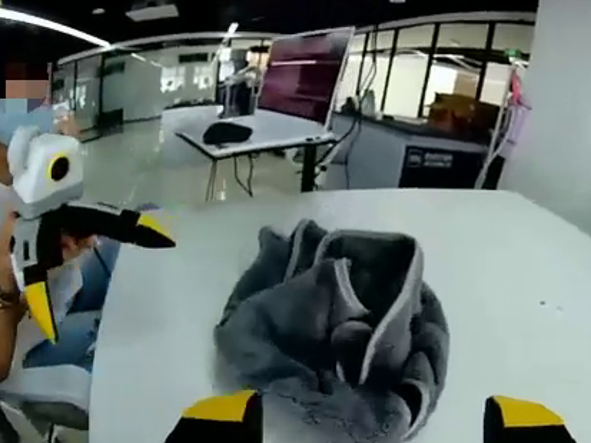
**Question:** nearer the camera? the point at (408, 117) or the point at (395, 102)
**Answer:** The point at (408, 117).

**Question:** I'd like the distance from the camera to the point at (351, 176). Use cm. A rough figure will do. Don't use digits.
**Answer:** Two hundred sixty-nine centimetres.

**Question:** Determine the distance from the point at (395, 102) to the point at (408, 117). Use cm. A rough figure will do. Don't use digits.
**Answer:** One hundred seventy-nine centimetres.

